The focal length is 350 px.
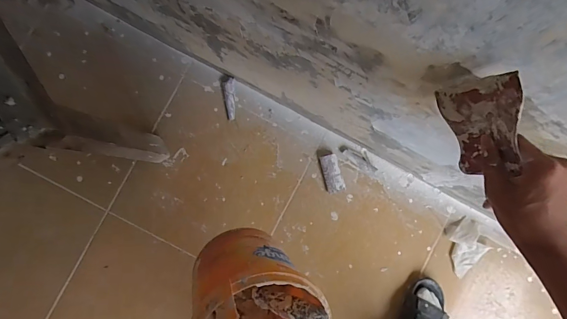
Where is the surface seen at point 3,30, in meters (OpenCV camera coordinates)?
(-0.373, -0.172, 0.461)

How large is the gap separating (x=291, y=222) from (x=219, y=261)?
0.467m

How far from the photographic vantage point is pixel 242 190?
90.6 cm

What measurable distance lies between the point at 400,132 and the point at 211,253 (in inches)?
15.91

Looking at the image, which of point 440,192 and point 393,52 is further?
point 440,192

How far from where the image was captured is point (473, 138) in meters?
0.391

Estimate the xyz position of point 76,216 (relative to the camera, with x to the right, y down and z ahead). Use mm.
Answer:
(-598, 164, 1001)

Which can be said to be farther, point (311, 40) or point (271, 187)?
point (271, 187)

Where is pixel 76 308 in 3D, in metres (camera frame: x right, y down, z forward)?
(-0.513, 0.370, 0.861)

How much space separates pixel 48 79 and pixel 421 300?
1.094 m

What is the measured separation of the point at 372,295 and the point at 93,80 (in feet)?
3.018

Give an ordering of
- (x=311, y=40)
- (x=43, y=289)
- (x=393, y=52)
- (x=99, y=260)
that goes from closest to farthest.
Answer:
(x=393, y=52)
(x=311, y=40)
(x=99, y=260)
(x=43, y=289)

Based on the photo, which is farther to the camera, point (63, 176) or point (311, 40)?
point (63, 176)

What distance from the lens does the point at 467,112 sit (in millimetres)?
387

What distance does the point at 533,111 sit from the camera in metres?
0.374

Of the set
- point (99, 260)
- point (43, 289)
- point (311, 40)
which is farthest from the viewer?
point (43, 289)

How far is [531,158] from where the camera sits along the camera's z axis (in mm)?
323

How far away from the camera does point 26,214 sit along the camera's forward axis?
87.5 cm

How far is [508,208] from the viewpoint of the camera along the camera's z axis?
340 mm

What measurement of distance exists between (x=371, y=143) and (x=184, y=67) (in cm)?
52.2

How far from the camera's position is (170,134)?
89.8 centimetres

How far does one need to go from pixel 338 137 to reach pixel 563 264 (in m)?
0.640

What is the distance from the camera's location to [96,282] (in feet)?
2.835
